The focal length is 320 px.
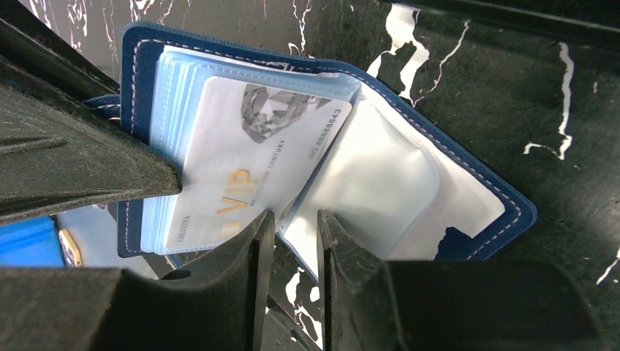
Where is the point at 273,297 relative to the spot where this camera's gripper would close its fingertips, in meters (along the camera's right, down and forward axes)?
(-0.016, 0.060, 0.058)

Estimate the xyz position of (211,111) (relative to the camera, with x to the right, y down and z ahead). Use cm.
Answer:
(-3.0, -2.0, 9.6)

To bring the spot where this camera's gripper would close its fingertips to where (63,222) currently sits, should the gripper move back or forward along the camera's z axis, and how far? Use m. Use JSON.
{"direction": "forward", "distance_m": 0.470}

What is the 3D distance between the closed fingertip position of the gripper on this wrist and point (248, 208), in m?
0.02

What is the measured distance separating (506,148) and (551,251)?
0.04 meters

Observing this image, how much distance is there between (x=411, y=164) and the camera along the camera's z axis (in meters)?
0.12

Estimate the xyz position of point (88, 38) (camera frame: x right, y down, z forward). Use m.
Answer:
(-0.209, -0.132, 0.294)

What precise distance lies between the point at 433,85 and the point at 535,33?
31 mm

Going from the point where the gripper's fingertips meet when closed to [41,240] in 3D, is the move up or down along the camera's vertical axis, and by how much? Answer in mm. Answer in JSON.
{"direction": "down", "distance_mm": 108}

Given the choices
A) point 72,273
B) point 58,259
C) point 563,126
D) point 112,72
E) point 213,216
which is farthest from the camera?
point 58,259

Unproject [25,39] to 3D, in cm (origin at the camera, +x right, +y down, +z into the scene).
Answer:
(-8.4, -4.1, 9.2)

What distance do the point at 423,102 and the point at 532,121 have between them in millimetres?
33

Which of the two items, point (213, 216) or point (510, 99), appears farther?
point (213, 216)

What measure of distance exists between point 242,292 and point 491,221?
8.2 centimetres

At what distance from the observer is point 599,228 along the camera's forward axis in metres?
0.09

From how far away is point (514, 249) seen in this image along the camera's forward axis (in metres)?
0.10

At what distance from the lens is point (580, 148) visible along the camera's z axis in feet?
0.29

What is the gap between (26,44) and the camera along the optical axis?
0.09 metres

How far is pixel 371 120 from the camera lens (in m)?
0.12

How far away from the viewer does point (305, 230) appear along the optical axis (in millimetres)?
161

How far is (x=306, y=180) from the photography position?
0.14 m

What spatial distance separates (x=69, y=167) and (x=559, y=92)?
5.81 inches

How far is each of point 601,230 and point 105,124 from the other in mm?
149

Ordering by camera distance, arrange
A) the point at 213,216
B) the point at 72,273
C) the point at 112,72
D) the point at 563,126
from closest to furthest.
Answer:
the point at 72,273 → the point at 563,126 → the point at 213,216 → the point at 112,72

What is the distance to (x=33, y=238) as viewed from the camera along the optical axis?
0.63 m

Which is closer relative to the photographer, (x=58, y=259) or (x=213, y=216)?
(x=213, y=216)
